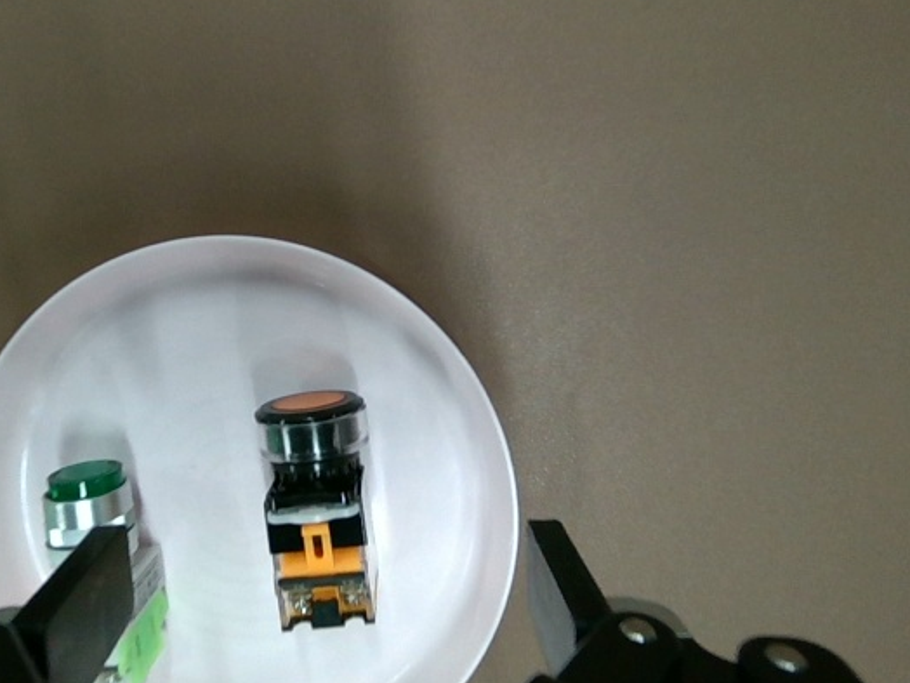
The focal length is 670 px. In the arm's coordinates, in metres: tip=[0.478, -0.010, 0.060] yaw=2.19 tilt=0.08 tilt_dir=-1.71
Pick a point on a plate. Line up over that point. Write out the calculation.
Plate: at (230, 270)
Where the gripper would land: (341, 483)
Gap right in the image ≈ -0.038 m
Gap up in the image ≈ 0.063 m
Image right, in the arm's axes = (cos(yaw), sin(yaw)) = (cos(2.19), sin(2.19)) = (-0.580, 0.814)
Image up, in the arm's axes = (-sin(yaw), cos(yaw)) = (-0.814, -0.580)
Move = gap right · image right + gap up · image up = -0.038 · (-0.580, 0.814) + 0.063 · (-0.814, -0.580) = (-0.029, -0.067) m
Goal = tip + move = (0.478, -0.010) + (-0.029, -0.067) = (0.449, -0.077) m
Distance to move = √((-0.029)² + (-0.067)²) = 0.073 m
Lined up before the move (within 0.02 m)? 0.073 ≥ 0.02, so no
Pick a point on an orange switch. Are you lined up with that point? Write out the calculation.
Orange switch: at (318, 510)
Where the gripper would land: (341, 483)
Gap right in the image ≈ -0.006 m
Gap up in the image ≈ -0.007 m
Image right, in the arm's axes = (cos(yaw), sin(yaw)) = (cos(2.19), sin(2.19)) = (-0.580, 0.814)
Image up, in the arm's axes = (-sin(yaw), cos(yaw)) = (-0.814, -0.580)
Move = gap right · image right + gap up · image up = -0.006 · (-0.580, 0.814) + (-0.007) · (-0.814, -0.580) = (0.009, -0.001) m
Goal = tip + move = (0.478, -0.010) + (0.009, -0.001) = (0.487, -0.011) m
Distance to move = √(0.009² + (-0.001)²) = 0.009 m
Lined up (within 0.02 m)? 0.009 < 0.02, so yes
